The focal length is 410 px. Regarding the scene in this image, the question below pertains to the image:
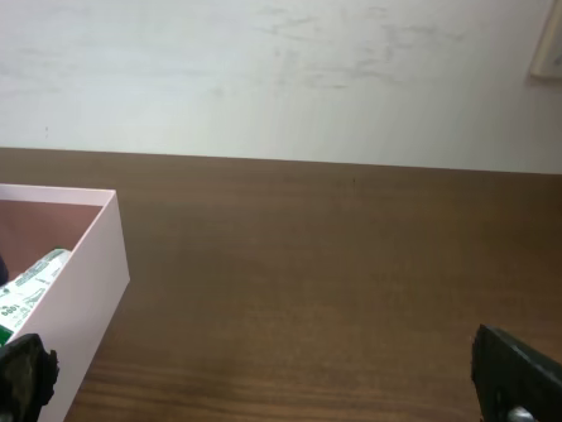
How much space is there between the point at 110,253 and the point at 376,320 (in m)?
0.22

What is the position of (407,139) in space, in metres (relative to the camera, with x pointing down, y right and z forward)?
(-0.105, 0.183, 0.616)

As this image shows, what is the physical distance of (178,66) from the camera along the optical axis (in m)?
0.56

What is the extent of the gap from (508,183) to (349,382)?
446 millimetres

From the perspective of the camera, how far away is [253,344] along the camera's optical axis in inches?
12.47

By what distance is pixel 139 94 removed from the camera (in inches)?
22.62

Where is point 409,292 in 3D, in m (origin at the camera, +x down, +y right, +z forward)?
(0.074, 0.116, 0.385)

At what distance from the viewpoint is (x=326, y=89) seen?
577mm

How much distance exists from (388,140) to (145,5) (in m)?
0.39

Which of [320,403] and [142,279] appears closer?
[320,403]

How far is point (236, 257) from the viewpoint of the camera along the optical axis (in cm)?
41.1

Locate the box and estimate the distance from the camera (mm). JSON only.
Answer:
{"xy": [83, 297], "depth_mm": 262}

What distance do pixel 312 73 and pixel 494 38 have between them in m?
0.23

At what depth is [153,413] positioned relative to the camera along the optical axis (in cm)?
26.0

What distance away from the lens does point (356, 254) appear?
1.410 ft

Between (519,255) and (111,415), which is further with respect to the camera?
(519,255)

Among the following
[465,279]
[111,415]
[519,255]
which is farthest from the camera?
[519,255]

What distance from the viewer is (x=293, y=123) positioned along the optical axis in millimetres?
601
